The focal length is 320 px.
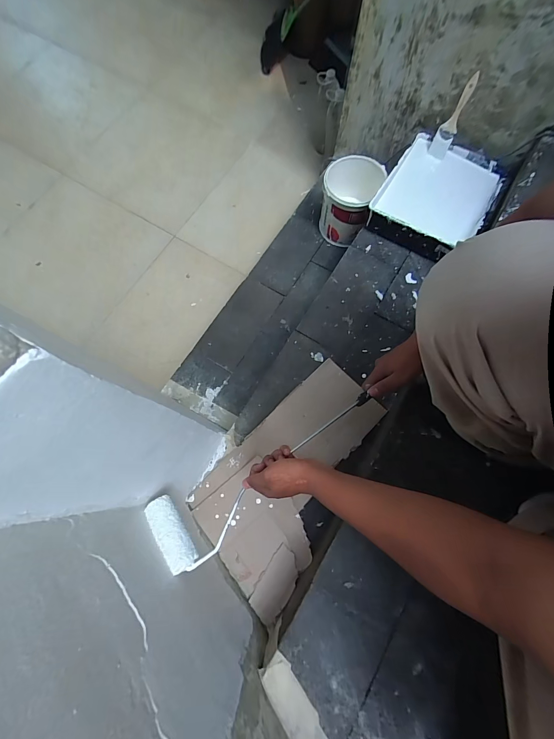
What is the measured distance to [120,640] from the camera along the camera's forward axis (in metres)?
0.32

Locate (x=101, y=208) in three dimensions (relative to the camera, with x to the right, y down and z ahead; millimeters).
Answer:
(-705, -647, 1305)

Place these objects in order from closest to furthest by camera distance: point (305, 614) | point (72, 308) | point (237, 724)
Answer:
point (237, 724) → point (305, 614) → point (72, 308)

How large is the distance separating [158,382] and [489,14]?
4.237 feet

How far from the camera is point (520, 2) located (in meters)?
0.70

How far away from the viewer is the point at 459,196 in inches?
38.10

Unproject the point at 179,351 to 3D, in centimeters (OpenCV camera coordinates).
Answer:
(-35.9, -6.7, 119.8)

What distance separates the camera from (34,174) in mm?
1285

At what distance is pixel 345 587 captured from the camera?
553 millimetres

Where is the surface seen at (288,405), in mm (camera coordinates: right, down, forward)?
(27, 88, 780)

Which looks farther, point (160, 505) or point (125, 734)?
point (160, 505)

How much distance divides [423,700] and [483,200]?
1.17 m

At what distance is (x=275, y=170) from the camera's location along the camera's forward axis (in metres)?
1.48

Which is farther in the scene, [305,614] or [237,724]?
[305,614]

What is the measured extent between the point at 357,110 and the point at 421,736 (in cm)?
149.9

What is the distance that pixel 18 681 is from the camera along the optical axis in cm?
21.8

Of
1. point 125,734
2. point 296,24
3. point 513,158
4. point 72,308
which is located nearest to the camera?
point 125,734

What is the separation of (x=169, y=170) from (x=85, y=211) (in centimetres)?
37.5

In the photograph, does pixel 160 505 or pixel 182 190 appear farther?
pixel 182 190

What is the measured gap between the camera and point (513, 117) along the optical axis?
84.3 centimetres

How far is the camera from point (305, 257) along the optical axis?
3.586 ft

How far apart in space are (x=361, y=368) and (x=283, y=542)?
43.5cm

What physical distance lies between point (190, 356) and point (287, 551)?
0.60m
